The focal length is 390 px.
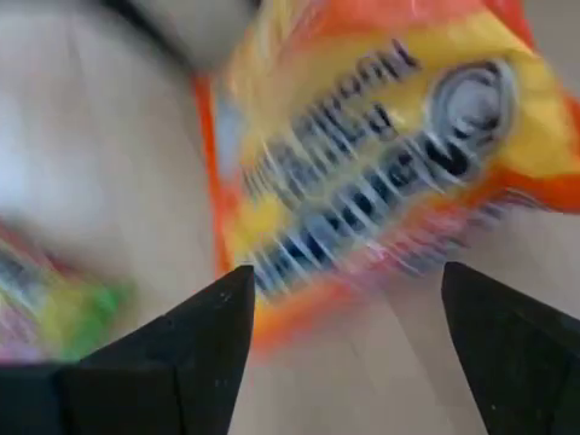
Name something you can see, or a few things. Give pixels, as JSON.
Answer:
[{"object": "packet", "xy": [410, 157]}]

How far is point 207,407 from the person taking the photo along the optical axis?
0.236 ft

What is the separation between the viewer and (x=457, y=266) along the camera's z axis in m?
0.10

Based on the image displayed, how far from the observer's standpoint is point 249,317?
95 mm

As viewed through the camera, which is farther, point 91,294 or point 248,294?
point 91,294

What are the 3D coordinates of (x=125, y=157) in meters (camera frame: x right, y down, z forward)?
(-0.082, -0.030, 0.199)

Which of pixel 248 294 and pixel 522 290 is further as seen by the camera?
pixel 522 290

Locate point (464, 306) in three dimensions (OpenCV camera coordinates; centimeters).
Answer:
(4.1, 2.1, 8.9)

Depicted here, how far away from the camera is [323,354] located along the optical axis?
0.444 feet

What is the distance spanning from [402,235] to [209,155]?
0.341 feet

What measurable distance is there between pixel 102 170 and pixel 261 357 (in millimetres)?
126

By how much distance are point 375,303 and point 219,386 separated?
71 mm

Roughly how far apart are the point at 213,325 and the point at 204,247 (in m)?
0.10

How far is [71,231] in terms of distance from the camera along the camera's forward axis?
0.649 ft

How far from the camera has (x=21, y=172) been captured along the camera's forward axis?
0.23 meters

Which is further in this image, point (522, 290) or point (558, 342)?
point (522, 290)

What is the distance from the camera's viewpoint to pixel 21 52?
26.1cm

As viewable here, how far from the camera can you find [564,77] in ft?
0.43
